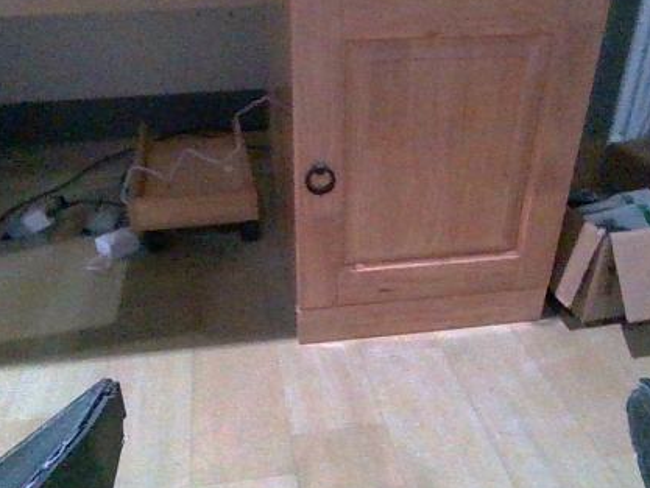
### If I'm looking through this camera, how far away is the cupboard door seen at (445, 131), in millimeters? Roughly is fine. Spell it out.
Eight hundred forty-eight millimetres

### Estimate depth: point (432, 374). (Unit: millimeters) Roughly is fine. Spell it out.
Nine hundred twenty-eight millimetres

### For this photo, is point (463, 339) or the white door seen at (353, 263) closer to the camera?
Not in the image

